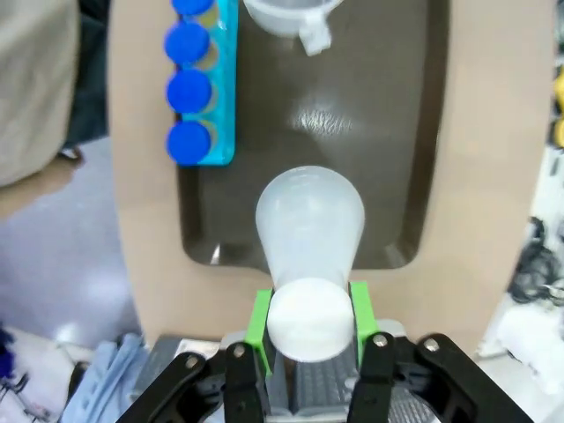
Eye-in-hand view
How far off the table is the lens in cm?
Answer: 35.4
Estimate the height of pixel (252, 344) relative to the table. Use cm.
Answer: 27.3
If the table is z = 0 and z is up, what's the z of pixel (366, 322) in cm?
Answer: 26.5
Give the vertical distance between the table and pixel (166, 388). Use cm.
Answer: 29.6
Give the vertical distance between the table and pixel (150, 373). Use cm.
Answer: 9.1
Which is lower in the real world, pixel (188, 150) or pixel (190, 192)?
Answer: pixel (190, 192)
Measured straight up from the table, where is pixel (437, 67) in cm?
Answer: 2.1
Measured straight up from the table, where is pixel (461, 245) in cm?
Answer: 0.0
